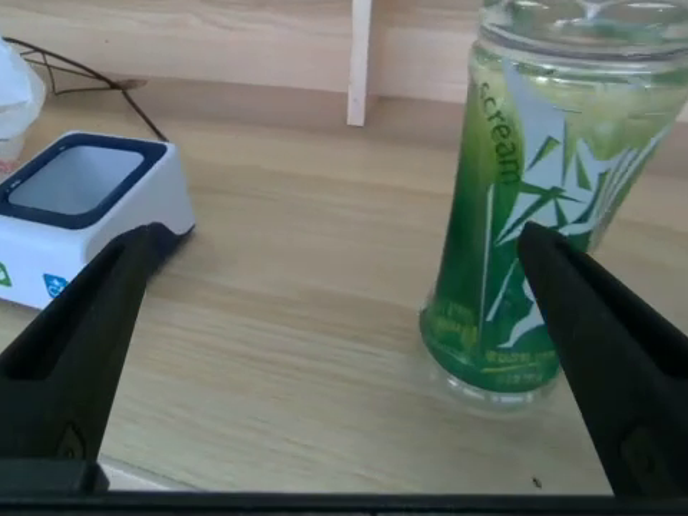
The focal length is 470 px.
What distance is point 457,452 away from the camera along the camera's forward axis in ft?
0.687

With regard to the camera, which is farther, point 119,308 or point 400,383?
point 400,383

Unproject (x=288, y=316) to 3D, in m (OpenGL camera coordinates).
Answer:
(-0.032, -0.034, -0.274)

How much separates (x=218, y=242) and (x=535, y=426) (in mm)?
227

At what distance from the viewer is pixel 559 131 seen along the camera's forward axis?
141mm

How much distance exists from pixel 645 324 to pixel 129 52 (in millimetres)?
738

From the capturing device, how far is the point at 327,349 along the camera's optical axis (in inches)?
10.04

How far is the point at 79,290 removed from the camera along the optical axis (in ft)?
0.296

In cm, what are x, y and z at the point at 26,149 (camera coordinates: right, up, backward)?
(-33.2, 11.4, -46.5)

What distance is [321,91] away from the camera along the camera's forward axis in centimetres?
60.2

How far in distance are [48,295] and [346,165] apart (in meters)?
0.273

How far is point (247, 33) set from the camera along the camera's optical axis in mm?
590

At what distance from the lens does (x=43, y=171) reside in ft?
0.947

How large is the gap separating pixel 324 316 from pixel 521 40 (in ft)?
0.589

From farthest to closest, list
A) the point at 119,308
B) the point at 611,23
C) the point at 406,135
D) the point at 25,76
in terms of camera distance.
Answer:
1. the point at 406,135
2. the point at 25,76
3. the point at 611,23
4. the point at 119,308

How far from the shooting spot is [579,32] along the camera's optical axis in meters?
0.130

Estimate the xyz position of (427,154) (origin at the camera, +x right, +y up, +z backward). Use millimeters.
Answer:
(80, 100, -459)

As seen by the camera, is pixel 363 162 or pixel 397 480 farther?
pixel 363 162

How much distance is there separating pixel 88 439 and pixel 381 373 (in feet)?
0.584

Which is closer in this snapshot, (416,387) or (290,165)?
(416,387)

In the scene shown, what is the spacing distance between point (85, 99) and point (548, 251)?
25.60 inches

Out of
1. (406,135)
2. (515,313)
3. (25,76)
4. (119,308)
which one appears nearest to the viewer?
(119,308)

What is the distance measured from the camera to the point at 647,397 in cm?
7.8
